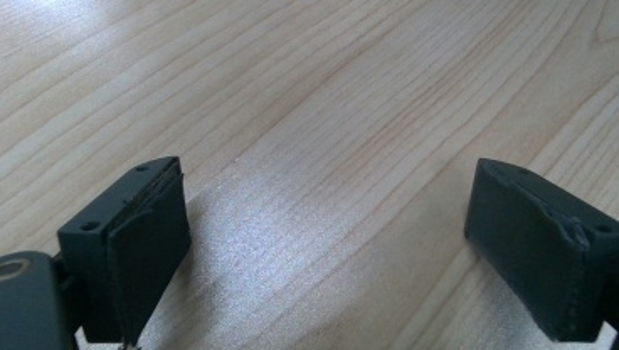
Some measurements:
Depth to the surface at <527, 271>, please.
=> 2.9 in.
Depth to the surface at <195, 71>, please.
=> 5.0 in.
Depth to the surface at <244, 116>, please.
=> 4.7 in.
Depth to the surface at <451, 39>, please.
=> 5.4 in.
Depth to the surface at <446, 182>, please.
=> 4.4 in.
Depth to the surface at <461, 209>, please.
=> 4.3 in.
